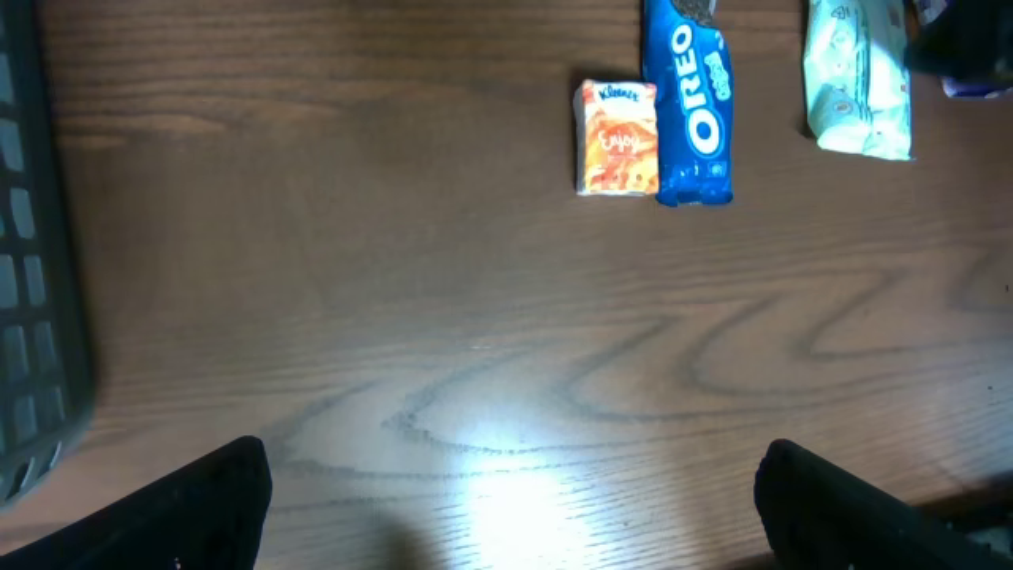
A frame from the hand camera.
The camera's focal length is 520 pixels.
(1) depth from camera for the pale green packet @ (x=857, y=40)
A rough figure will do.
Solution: The depth is 15 in.
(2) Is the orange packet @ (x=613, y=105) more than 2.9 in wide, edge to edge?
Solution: No.
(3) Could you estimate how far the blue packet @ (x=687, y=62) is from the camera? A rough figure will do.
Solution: 13 in, roughly.
